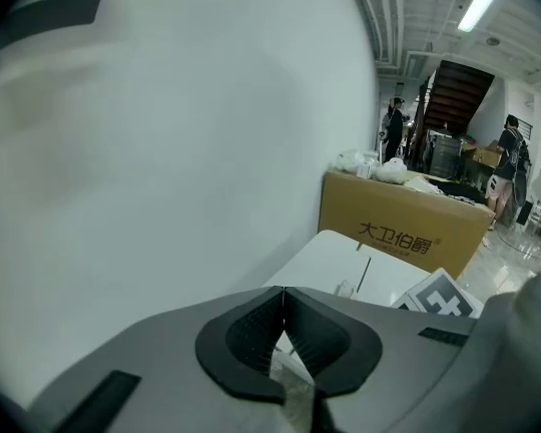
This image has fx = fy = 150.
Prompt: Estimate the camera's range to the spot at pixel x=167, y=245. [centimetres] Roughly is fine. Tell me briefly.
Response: It's roughly 25 centimetres from the lens.

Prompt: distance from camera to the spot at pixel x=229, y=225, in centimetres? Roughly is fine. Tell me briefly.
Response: It's 36 centimetres away.

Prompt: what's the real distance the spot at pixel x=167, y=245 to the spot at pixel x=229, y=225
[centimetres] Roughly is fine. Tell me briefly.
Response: The distance is about 14 centimetres.

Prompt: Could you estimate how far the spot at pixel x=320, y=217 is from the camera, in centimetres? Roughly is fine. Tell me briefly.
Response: The camera is 80 centimetres from the spot at pixel x=320, y=217.

